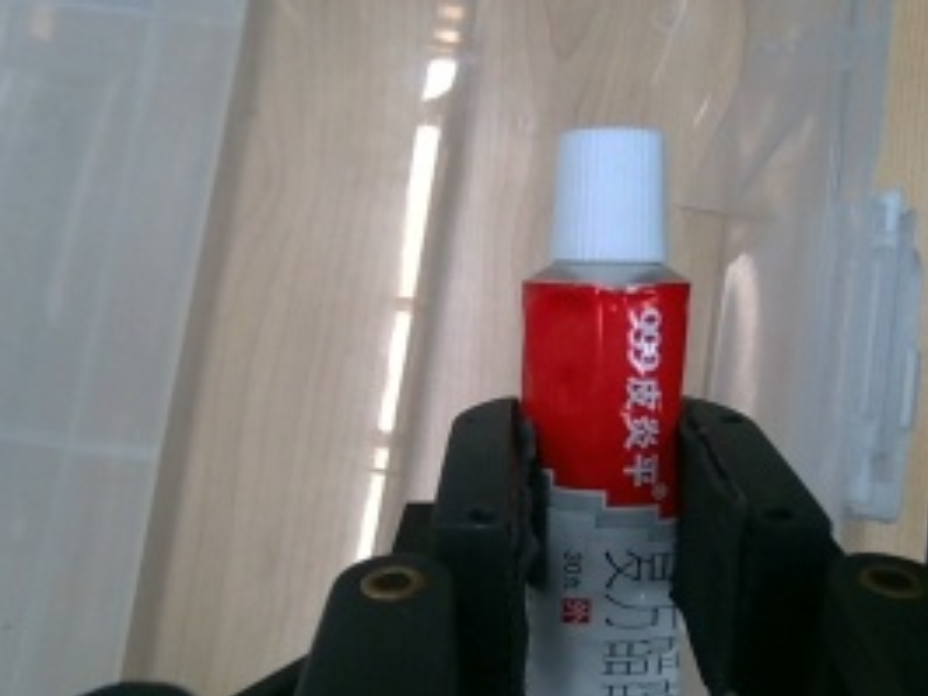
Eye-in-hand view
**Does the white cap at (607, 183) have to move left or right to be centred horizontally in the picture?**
Left

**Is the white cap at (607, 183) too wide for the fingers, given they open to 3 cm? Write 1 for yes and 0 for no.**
0

